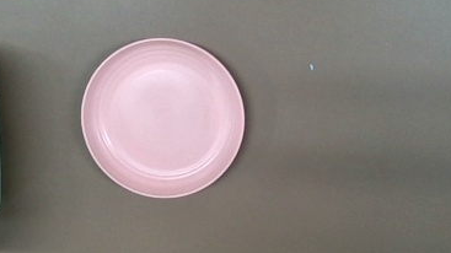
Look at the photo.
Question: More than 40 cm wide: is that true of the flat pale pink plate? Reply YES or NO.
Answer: NO

